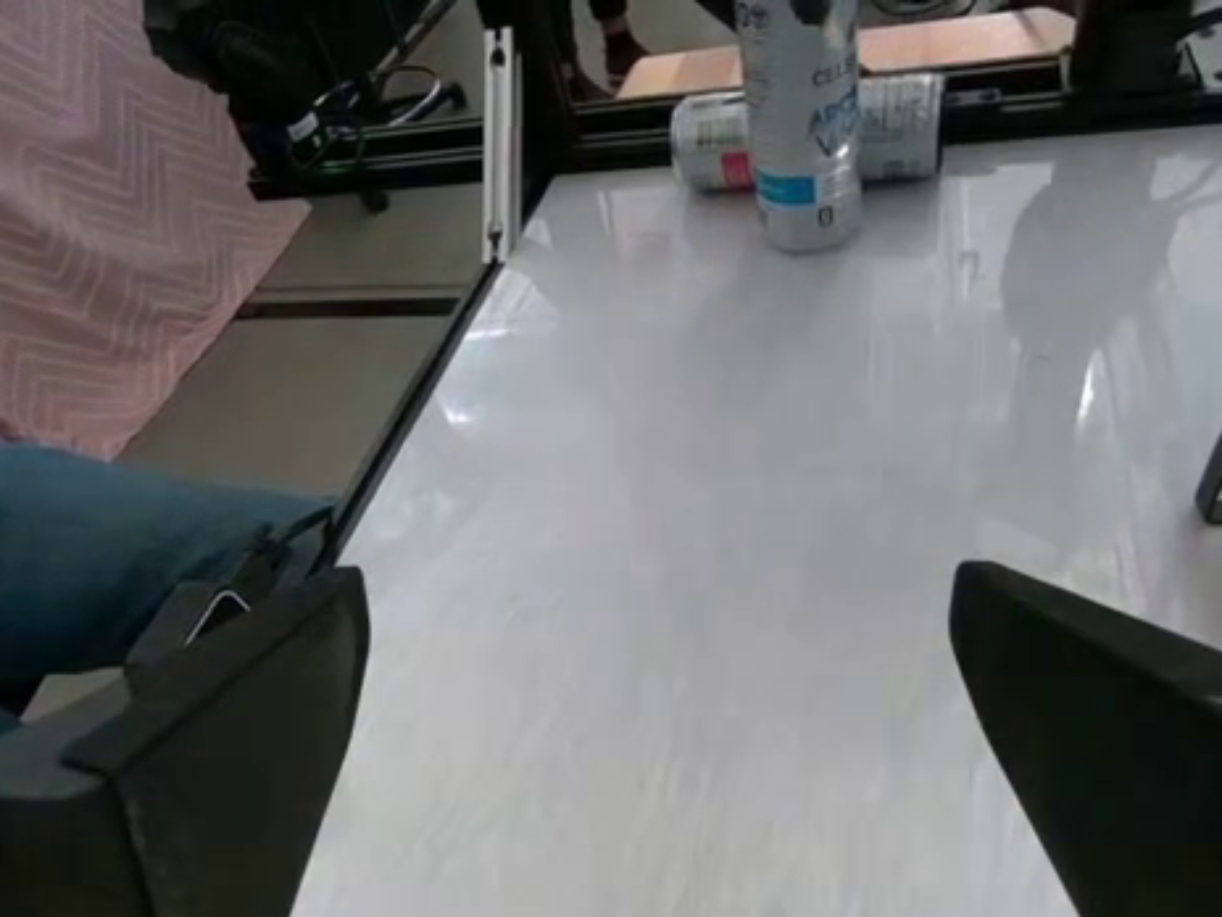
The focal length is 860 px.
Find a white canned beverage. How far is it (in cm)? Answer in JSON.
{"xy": [817, 88], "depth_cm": 42.9}
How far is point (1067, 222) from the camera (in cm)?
45.5
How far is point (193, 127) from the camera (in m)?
2.150
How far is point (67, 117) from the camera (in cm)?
187.4
